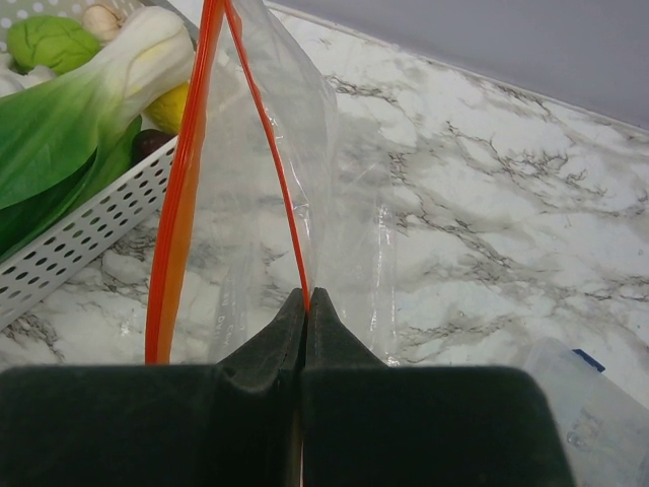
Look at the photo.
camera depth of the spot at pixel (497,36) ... 44.0 centimeters
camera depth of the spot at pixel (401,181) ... 41.2 centimeters
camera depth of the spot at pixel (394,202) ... 40.3 centimeters
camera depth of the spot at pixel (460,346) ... 36.4 centimeters
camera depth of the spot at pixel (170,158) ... 31.0 centimeters
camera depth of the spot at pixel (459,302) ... 37.8 centimeters
